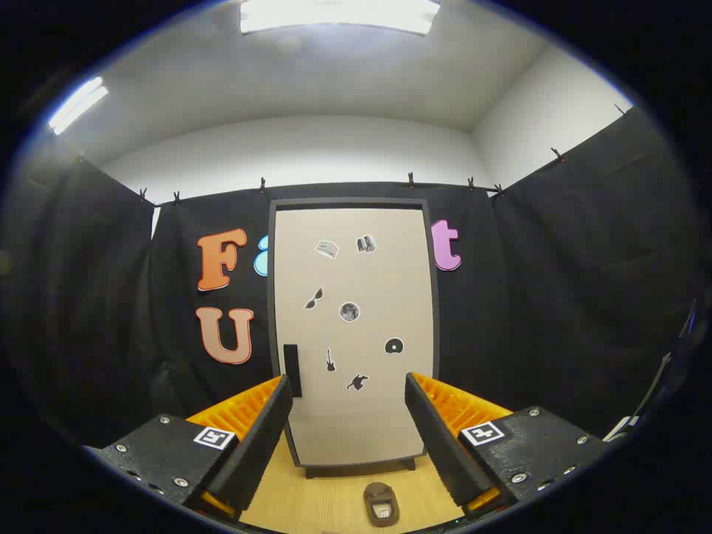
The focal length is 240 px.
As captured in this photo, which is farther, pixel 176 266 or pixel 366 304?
pixel 176 266

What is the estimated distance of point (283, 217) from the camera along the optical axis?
55.4 centimetres

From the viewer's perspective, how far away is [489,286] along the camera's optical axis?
44.94 inches

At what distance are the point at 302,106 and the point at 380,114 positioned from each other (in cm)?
71.0

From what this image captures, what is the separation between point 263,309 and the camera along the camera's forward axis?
3.323ft

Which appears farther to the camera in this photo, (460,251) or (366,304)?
(460,251)

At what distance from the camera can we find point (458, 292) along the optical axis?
44.19 inches

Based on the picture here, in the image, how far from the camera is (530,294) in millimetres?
1046

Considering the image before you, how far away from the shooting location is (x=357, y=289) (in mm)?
535

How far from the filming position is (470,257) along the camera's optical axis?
1.17m

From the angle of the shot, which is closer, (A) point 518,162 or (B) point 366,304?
(B) point 366,304

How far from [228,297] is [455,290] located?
1.09 m

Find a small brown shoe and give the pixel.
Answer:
(381,504)

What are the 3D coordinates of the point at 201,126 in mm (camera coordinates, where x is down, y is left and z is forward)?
(-1598, 1475, 1602)

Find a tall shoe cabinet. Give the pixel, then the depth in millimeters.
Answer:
[354,334], 514 millimeters

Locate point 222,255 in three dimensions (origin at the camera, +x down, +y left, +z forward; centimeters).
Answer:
(-7.0, 64.7, 105.3)

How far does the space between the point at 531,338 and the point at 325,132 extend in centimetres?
221.6

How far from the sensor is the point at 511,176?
157.4 centimetres

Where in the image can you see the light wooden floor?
(320,497)

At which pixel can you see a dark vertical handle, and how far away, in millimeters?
(291, 369), 472 millimeters

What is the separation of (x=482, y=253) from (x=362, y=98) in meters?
1.78
